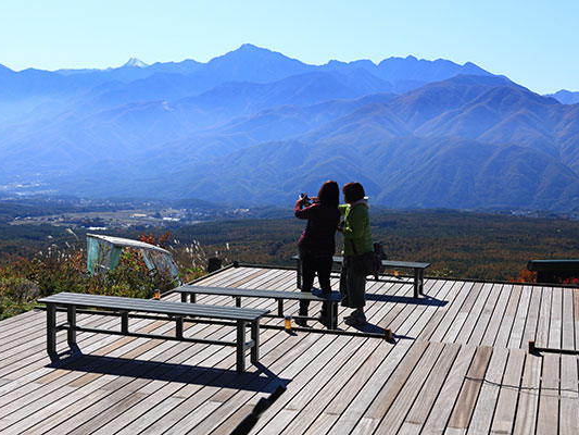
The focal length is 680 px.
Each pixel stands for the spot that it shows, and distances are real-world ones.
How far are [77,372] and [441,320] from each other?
435cm

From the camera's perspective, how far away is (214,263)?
11359mm

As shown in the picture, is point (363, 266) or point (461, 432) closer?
point (461, 432)

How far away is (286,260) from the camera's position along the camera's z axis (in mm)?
35970

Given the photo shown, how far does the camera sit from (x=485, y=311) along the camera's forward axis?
28.2 ft

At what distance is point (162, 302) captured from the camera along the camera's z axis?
6.18 metres

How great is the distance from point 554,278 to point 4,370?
905 cm

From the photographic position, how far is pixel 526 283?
1039 centimetres

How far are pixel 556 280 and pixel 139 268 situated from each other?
275 inches

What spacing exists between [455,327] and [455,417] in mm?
3208

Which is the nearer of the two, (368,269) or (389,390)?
(389,390)

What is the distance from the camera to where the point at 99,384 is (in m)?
5.24

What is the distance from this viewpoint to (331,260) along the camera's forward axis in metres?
7.63

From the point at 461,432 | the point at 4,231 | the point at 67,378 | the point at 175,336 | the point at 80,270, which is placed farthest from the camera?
the point at 4,231

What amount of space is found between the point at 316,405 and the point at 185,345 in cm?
191

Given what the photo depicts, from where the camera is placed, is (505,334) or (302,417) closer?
(302,417)

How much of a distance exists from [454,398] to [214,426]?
1.76 meters

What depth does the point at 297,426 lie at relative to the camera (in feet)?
14.7

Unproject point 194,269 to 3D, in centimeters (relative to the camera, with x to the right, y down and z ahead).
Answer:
(-174, 95, 1255)

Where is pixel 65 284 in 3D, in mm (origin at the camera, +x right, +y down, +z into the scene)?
(-3244, 969, 9848)

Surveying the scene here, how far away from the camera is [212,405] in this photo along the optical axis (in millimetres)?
4817

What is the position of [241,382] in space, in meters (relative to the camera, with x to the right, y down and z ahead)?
(-0.37, 1.28, 5.32)

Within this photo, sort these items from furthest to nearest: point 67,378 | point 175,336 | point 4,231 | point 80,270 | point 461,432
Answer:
point 4,231
point 80,270
point 175,336
point 67,378
point 461,432
